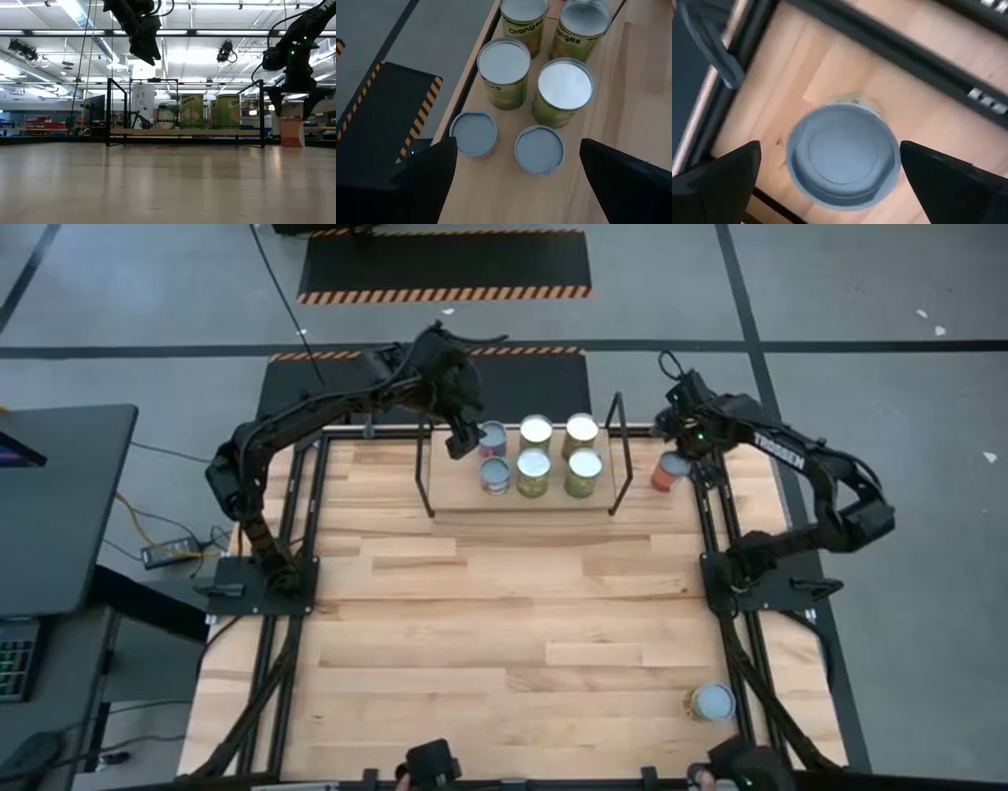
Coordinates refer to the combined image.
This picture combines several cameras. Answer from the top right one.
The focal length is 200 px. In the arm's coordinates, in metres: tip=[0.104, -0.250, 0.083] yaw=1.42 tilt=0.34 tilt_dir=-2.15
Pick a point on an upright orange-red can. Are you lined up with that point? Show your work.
Upright orange-red can: at (840, 156)
Where the gripper would land: (839, 140)
Gap right in the image ≈ 0.002 m
Gap up in the image ≈ -0.011 m
Image right, in the arm's axes = (cos(yaw), sin(yaw)) = (cos(1.42), sin(1.42)) = (0.150, 0.989)
Image up, in the arm's axes = (-sin(yaw), cos(yaw)) = (-0.989, 0.150)
Move = gap right * image right + gap up * image up = 0.002 * (0.150, 0.989) + (-0.011) * (-0.989, 0.150) = (0.011, 0.000) m
Goal = tip + move = (0.104, -0.250) + (0.011, 0.000) = (0.115, -0.250) m
Length of the move = sqrt(0.011^2 + 0.000^2) = 0.011 m
Lined up (within 0.02 m)? 0.011 < 0.02, so yes
